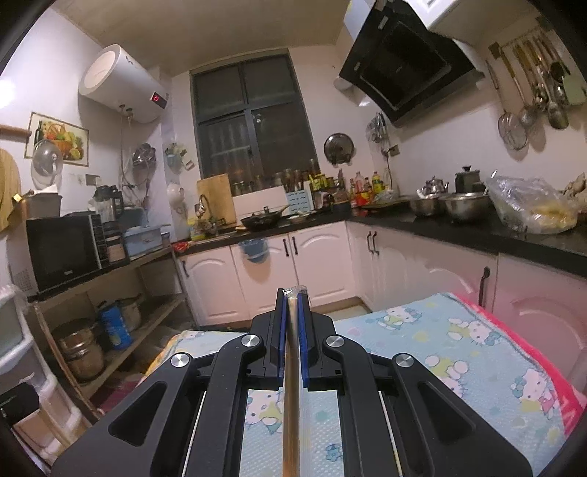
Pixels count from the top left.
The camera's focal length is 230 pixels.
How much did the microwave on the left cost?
Can't tell from the photo

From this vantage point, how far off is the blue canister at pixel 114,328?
0.72 m

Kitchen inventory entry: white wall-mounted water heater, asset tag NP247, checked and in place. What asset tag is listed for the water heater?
The water heater's asset tag is listed as NP247.

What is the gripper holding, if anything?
A long wooden stick

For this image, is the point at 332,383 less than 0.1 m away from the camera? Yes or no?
Yes

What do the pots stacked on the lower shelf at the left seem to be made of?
Shiny metal, probably steel

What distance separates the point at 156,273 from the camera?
1.50 m

